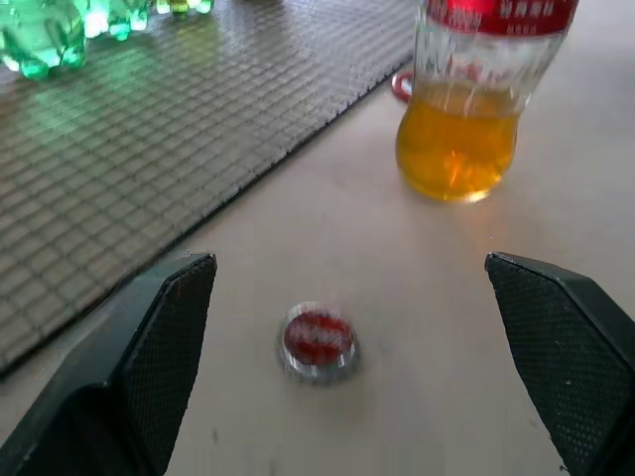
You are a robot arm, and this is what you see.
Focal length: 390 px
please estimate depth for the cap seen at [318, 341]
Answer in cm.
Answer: 13.1 centimetres
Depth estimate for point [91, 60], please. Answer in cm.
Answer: 26.8 centimetres
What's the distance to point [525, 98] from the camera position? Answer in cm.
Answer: 16.3 centimetres
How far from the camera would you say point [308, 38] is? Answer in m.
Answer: 0.300 metres
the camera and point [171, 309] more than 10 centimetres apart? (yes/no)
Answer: No
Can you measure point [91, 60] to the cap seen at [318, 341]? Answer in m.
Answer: 0.264 metres
